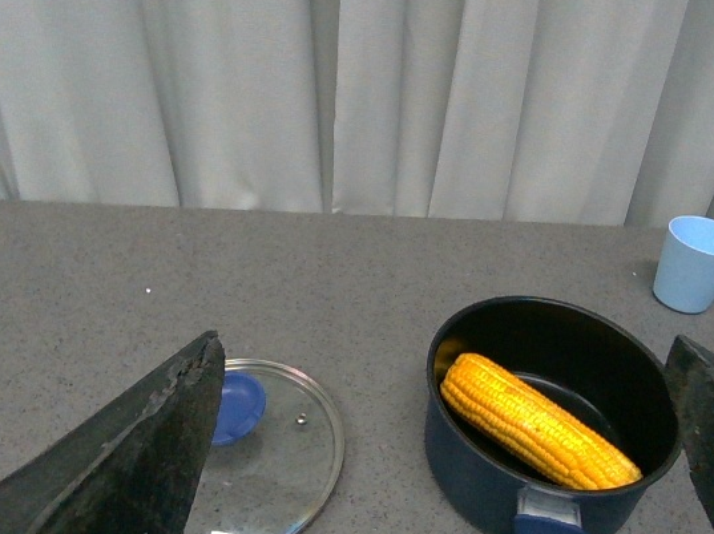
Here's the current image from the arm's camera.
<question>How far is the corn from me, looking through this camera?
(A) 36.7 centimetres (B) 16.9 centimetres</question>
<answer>(A)</answer>
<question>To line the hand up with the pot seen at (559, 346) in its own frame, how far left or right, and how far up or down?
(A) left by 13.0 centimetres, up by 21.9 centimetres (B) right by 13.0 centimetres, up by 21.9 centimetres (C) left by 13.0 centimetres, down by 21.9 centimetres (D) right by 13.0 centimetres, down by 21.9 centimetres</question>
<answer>(D)</answer>
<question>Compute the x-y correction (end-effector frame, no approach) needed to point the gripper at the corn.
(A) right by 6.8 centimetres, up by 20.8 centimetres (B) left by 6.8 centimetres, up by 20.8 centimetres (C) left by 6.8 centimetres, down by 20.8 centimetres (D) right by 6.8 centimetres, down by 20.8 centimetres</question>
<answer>(D)</answer>
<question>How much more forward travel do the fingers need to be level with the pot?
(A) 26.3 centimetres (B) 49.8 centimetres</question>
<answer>(A)</answer>
